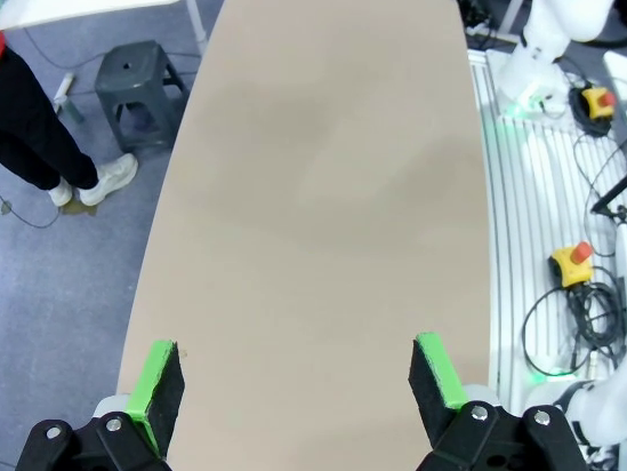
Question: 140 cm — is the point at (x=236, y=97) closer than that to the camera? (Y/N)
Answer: Y

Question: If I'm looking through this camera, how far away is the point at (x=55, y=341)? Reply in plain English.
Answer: 149.1 cm, roughly.

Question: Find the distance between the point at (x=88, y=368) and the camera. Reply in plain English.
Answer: 145.8 cm, roughly.

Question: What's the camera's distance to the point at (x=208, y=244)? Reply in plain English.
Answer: 69.2 cm.

